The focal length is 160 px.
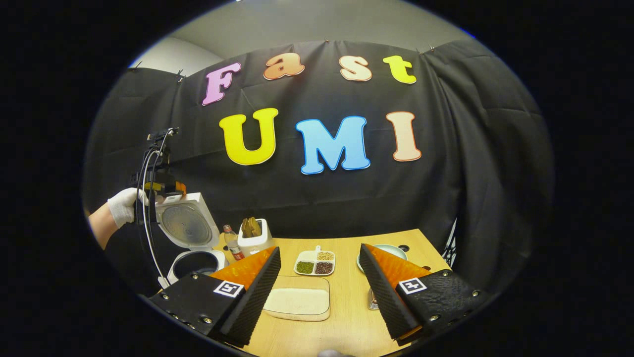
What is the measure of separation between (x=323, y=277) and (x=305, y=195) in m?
0.458

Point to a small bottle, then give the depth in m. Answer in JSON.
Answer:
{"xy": [233, 243], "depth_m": 0.523}

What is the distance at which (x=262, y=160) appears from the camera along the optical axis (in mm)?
766

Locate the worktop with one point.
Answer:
(346, 317)

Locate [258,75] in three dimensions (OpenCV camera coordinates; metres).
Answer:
(-0.340, -0.687, 0.667)

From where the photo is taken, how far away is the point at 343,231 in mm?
846

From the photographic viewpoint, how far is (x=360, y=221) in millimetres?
830

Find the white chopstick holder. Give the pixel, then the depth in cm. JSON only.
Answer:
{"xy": [254, 241], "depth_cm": 51.5}

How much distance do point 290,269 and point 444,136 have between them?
43.50 inches

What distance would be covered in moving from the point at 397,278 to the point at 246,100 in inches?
37.47

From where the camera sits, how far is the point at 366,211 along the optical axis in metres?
0.818

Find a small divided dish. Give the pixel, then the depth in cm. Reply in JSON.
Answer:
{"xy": [314, 262], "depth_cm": 57.7}

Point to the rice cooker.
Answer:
(190,247)

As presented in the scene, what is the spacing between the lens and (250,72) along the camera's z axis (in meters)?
0.660

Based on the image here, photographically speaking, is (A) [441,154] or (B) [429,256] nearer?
(B) [429,256]

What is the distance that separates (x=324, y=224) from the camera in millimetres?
840

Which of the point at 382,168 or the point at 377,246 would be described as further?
the point at 382,168

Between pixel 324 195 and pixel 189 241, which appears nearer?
pixel 189 241

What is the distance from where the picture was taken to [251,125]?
731 millimetres

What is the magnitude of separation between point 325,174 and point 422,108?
2.400 feet

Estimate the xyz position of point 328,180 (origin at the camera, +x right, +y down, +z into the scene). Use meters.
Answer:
(0.048, -0.007, 0.792)

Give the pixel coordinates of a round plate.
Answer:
(387,248)

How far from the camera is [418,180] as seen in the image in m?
0.763
